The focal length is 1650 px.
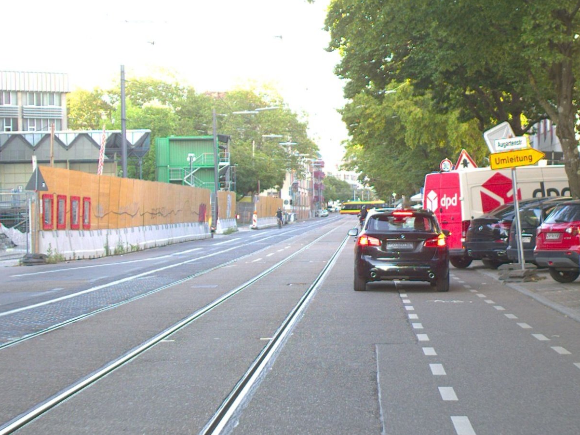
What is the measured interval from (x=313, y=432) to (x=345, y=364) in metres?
4.84

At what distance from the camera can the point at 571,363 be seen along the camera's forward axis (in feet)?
53.1

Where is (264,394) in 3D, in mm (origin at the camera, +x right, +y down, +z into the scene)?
(-209, 1449, 13587)

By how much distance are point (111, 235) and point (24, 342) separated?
4082 cm

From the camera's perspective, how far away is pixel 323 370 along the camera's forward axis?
15880mm

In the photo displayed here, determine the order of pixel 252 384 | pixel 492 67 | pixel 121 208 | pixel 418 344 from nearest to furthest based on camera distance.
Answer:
pixel 252 384 < pixel 418 344 < pixel 492 67 < pixel 121 208

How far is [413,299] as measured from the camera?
28.2 metres

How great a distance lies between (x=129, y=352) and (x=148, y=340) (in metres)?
1.46

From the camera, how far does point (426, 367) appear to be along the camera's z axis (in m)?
15.9

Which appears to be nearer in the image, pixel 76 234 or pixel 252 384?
pixel 252 384

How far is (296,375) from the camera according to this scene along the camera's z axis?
50.3ft

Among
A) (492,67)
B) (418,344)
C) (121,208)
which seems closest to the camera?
(418,344)

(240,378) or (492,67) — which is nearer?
(240,378)

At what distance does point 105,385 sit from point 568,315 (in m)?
10.6

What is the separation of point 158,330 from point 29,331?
1.74 metres

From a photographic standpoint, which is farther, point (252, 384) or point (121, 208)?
point (121, 208)

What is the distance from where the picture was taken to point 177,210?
7873 cm

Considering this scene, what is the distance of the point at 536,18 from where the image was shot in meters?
36.0

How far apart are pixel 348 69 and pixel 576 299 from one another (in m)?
22.8

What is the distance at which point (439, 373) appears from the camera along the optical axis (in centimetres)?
1540

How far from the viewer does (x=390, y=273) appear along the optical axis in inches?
1186

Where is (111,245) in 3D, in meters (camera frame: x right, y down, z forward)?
(-6.42, 1.00, 59.69)

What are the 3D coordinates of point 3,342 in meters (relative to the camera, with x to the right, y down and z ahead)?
(-3.36, 1.46, 19.39)
